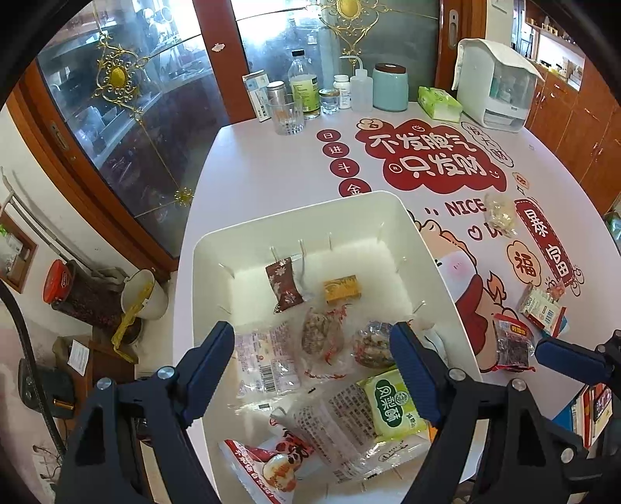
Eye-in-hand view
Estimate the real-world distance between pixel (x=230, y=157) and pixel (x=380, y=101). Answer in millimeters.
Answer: 433 mm
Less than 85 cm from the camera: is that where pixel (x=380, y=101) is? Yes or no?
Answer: yes
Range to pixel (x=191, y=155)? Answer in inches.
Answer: 28.0 in
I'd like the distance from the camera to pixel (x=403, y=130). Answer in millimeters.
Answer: 485 mm
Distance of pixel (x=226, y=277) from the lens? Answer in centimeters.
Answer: 31.1 cm
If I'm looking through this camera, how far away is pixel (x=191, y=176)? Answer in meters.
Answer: 0.786 m
